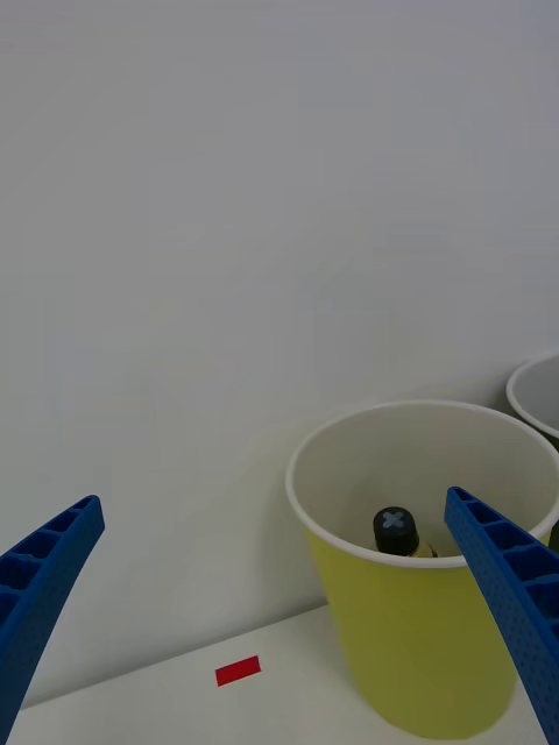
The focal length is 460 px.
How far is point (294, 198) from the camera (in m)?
0.369
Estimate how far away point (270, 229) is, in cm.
37.1
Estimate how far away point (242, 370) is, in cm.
40.5
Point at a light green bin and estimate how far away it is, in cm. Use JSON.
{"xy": [420, 629], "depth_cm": 30.6}
